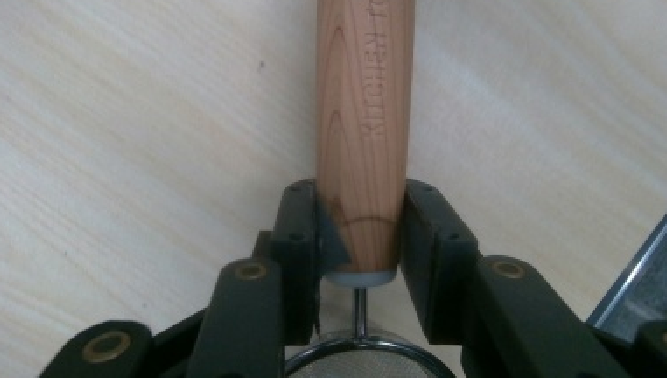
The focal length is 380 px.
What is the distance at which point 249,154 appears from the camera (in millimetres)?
129

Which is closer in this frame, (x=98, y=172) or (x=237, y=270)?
(x=237, y=270)

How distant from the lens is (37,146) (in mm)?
123

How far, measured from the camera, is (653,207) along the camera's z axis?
0.472ft

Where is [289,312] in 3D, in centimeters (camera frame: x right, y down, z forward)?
(-0.9, 2.5, 7.9)

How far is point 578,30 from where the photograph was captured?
0.434ft

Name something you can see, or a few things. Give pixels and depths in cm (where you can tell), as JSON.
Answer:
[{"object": "wooden handle", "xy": [366, 105], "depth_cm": 8.6}, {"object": "wire mesh bowl", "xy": [372, 375]}]

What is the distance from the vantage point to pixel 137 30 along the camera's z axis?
121mm

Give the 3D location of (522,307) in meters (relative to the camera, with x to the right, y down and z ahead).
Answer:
(0.030, 0.019, 0.062)

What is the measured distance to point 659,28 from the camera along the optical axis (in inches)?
5.29

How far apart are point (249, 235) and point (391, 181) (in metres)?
0.06

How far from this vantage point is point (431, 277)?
3.06 inches

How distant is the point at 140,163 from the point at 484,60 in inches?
4.82

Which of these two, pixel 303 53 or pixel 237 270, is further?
pixel 303 53

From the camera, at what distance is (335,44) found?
0.08 meters

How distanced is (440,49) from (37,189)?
0.474 ft

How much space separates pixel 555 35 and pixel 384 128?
88mm

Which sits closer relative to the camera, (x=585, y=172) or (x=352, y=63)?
(x=352, y=63)
